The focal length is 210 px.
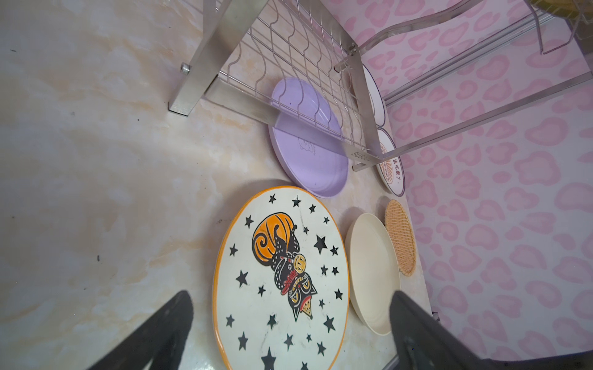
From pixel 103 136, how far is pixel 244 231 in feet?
0.473

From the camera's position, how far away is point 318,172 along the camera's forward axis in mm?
369

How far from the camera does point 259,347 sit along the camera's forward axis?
206 millimetres

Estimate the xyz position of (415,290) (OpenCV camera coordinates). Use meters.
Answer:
(0.341, 0.266, 0.557)

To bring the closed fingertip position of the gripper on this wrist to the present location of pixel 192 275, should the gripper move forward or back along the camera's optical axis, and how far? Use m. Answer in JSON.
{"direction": "forward", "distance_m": 0.099}

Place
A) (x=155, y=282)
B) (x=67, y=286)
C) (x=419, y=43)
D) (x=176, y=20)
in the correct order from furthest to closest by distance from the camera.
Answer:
(x=419, y=43) → (x=176, y=20) → (x=155, y=282) → (x=67, y=286)

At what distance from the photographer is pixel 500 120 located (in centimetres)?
61.6

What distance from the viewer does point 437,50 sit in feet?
2.181

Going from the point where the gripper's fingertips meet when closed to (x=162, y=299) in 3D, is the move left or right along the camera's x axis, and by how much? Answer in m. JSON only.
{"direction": "left", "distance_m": 0.104}

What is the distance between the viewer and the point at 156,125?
203 millimetres

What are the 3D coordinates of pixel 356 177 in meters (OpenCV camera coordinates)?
(0.159, -0.017, 0.482)

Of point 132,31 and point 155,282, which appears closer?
point 155,282

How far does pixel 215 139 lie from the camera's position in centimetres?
24.5

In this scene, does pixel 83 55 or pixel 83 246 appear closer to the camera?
pixel 83 246

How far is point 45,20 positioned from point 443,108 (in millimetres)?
931

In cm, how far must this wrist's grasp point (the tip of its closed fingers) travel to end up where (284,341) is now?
17.6

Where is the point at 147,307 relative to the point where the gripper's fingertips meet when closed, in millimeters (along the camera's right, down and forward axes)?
(-111, 41, 70)

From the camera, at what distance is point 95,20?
0.622 ft

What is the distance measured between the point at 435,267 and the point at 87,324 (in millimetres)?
831

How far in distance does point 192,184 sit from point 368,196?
0.413m

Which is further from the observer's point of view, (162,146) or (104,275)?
(162,146)

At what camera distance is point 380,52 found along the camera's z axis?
0.655 metres

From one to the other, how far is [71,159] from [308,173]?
27.3 cm

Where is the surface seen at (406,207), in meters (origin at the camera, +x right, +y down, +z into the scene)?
(0.388, 0.070, 0.678)

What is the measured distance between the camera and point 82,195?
15.5 centimetres

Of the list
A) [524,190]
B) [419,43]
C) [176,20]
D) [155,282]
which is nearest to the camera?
[155,282]

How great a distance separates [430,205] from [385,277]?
415 millimetres
